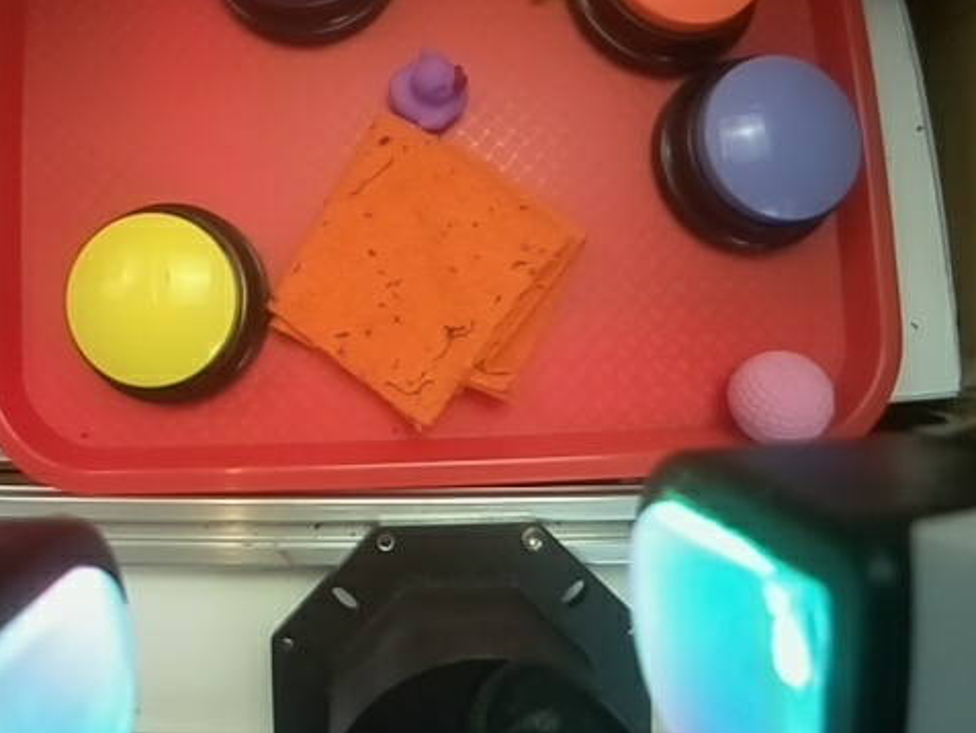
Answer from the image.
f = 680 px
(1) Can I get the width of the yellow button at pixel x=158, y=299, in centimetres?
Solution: 7.9 cm
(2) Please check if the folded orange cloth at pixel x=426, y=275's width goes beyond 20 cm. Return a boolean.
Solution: false
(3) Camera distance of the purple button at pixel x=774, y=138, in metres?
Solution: 0.268 m
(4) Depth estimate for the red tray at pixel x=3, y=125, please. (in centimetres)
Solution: 29.8 cm
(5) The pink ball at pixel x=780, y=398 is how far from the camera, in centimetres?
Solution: 27.5 cm
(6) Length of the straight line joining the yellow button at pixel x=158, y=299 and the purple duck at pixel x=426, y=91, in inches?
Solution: 5.5 in
